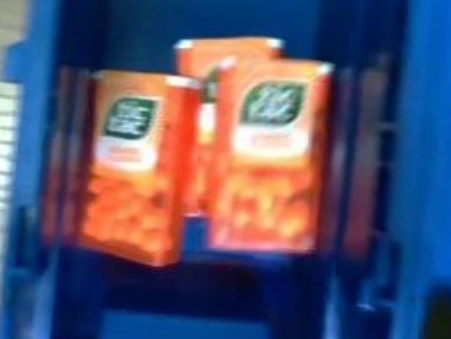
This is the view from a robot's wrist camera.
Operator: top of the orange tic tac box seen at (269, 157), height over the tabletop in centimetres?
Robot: 3.6 centimetres
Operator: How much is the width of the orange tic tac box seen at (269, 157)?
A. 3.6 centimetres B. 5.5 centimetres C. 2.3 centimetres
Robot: A.
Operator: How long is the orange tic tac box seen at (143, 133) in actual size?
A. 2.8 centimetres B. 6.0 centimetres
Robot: B.
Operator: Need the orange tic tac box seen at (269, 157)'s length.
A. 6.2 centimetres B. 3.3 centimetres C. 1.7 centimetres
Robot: A.
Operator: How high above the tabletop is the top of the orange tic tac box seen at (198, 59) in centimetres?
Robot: 2.9 centimetres
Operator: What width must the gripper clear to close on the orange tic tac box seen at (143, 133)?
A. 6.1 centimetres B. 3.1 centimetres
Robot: B.
